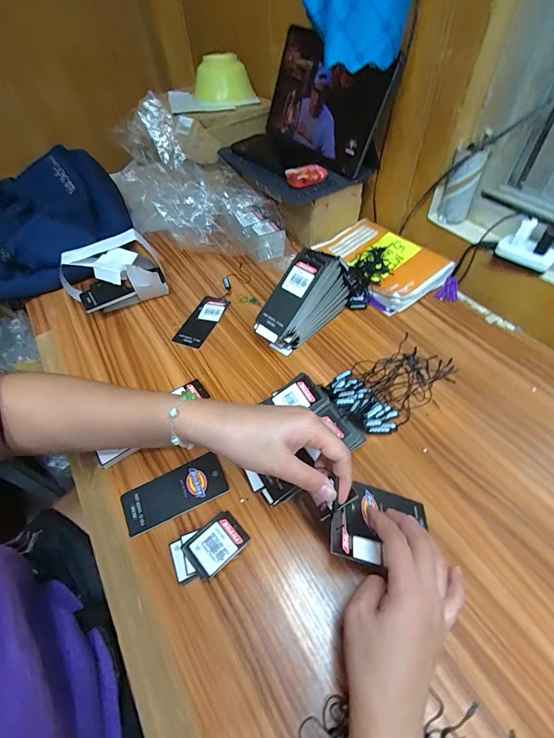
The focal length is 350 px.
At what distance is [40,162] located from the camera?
700 millimetres

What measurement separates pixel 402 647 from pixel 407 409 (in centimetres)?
25.8

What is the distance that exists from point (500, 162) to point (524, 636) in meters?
0.583

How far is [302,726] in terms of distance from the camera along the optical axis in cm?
26.4

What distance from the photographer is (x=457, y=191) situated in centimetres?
53.0

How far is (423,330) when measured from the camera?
0.520 meters

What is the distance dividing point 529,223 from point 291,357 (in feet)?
1.200

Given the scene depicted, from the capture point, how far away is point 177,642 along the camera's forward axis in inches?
11.98

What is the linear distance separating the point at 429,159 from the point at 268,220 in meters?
0.274

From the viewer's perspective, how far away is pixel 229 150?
69.2 centimetres

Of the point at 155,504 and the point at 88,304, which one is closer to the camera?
the point at 155,504

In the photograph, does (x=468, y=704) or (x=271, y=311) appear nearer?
(x=468, y=704)

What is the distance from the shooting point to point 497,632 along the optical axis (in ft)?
0.965

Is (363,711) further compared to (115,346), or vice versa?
(115,346)

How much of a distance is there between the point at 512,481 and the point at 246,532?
29.2 centimetres

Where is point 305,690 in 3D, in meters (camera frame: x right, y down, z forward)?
(0.023, 0.257, 0.278)

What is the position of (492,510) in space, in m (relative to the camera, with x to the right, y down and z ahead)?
(0.223, 0.147, 0.360)

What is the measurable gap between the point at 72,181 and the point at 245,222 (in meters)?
0.359

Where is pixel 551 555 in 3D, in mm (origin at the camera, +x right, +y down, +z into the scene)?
(262, 178, 331)

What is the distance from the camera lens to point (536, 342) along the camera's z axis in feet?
1.628

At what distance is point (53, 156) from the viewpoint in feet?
2.224

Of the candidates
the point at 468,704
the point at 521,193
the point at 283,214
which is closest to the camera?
the point at 468,704

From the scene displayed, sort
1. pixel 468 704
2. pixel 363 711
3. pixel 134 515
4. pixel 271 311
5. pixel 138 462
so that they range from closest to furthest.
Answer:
pixel 363 711
pixel 468 704
pixel 134 515
pixel 138 462
pixel 271 311
